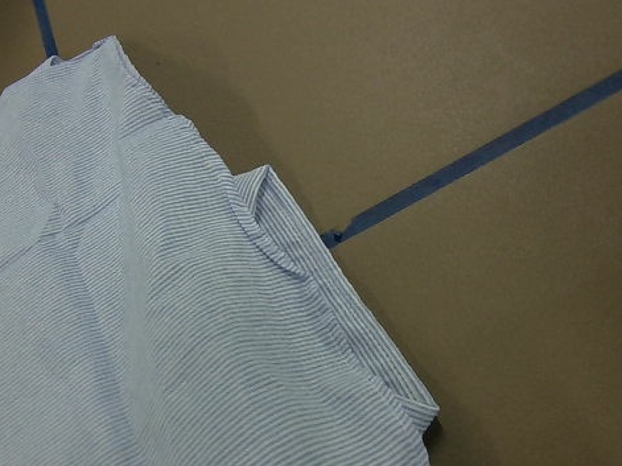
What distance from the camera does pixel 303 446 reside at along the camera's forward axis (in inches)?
9.80

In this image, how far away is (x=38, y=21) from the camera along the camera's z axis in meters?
0.485

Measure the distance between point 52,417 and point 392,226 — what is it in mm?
212

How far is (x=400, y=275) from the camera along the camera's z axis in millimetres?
305

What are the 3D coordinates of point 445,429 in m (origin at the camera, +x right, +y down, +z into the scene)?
(0.059, 0.087, 0.269)

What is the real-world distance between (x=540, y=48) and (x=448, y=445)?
212 millimetres

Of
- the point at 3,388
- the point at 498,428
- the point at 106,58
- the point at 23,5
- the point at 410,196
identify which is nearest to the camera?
the point at 498,428

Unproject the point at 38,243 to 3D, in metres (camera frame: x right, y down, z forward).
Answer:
(-0.175, 0.007, 0.386)

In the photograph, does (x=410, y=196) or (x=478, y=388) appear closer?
(x=478, y=388)

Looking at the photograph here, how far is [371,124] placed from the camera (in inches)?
13.67

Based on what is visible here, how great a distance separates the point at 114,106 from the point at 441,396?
0.938 ft

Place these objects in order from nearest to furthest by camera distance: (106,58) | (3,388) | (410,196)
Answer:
(410,196) < (3,388) < (106,58)

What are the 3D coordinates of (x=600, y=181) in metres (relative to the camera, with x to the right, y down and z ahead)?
(0.136, -0.024, 0.294)

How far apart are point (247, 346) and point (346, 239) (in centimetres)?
7.8

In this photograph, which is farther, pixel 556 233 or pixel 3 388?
pixel 3 388

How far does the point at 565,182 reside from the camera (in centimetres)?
29.9

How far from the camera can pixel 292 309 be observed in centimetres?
30.3

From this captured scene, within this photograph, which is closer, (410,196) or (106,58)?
(410,196)

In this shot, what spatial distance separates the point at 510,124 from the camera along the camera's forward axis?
0.320 metres

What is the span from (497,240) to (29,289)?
0.277 m

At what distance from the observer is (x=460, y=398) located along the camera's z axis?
27.3cm

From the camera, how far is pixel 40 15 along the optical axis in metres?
0.487

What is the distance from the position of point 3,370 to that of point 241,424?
179 mm
